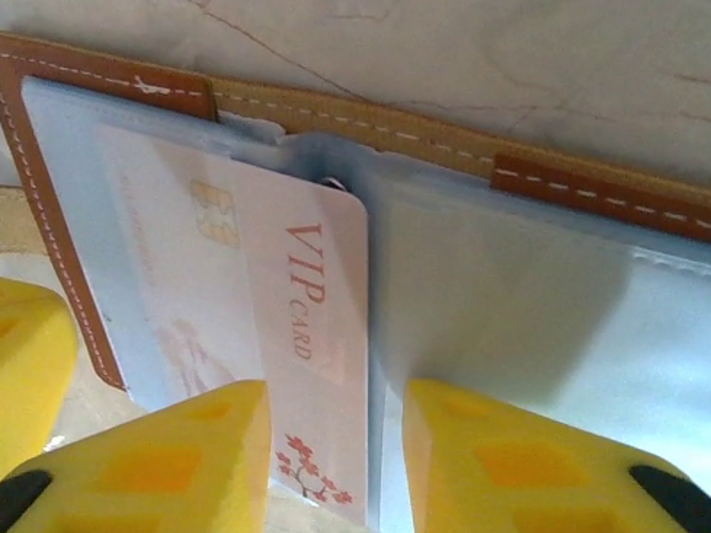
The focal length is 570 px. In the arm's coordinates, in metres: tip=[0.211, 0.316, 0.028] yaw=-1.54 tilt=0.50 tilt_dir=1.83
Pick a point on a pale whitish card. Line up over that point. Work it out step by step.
Pale whitish card: pixel (250, 256)
Spot straight below the gripper: (354, 377)
Error right in the image ≈ -0.019 m
Error up in the image ≈ 0.020 m
Image right, in the arm's axes = (cos(yaw), sin(yaw)) = (cos(-1.54), sin(-1.54)) = (0.031, -1.000)
Image up, in the arm's axes = (-sin(yaw), cos(yaw)) = (1.000, 0.031)
Move = error right × image right + error up × image up = -0.019 × (0.031, -1.000) + 0.020 × (1.000, 0.031) = (0.019, 0.020) m
Target = tip + move = (0.211, 0.316) + (0.019, 0.020) = (0.230, 0.336) m
Distance to move = √(0.019² + 0.020²) = 0.028 m
Already lined up (within 0.02 m)? 0.028 ≥ 0.02, so no
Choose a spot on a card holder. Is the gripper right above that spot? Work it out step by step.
Card holder: pixel (612, 328)
Spot straight below the gripper: (354, 377)
Error right in the image ≈ 0.035 m
Error up in the image ≈ 0.026 m
Image right, in the arm's axes = (cos(yaw), sin(yaw)) = (cos(-1.54), sin(-1.54)) = (0.031, -1.000)
Image up, in the arm's axes = (-sin(yaw), cos(yaw)) = (1.000, 0.031)
Move = error right × image right + error up × image up = 0.035 × (0.031, -1.000) + 0.026 × (1.000, 0.031) = (0.027, -0.034) m
Target = tip + move = (0.211, 0.316) + (0.027, -0.034) = (0.238, 0.282) m
Distance to move = √(0.027² + (-0.034)²) = 0.043 m
Lined up (within 0.02 m)? 0.043 ≥ 0.02, so no
